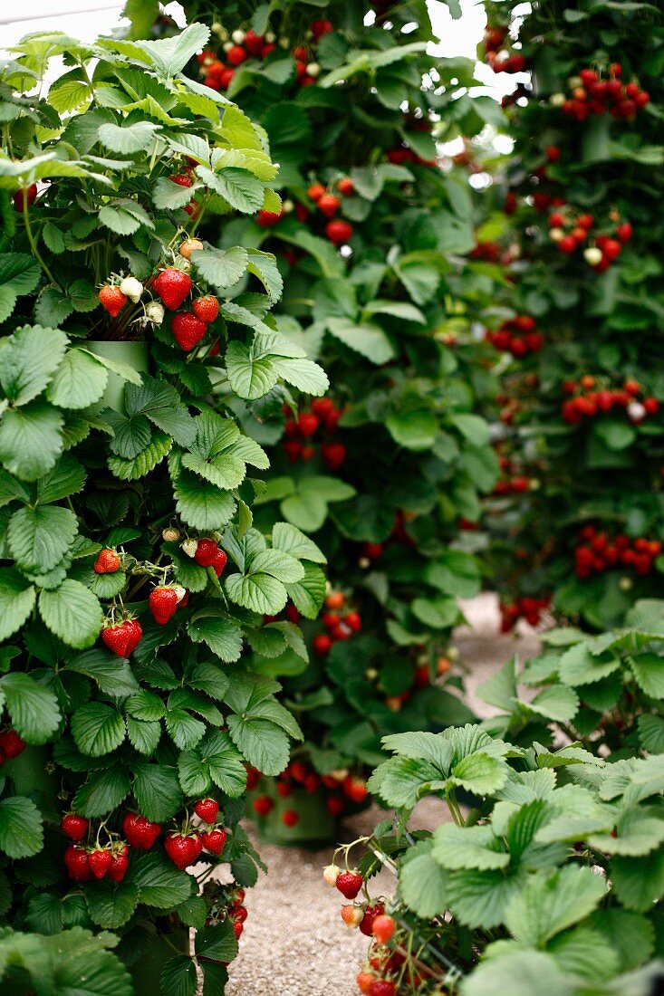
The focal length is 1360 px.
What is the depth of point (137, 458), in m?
1.328
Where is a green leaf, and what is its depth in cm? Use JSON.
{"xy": [553, 904], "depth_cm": 109.8}
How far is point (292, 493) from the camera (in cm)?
187.8
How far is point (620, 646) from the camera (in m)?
1.634
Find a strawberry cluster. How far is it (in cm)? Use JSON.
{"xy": [140, 840], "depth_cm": 133.5}
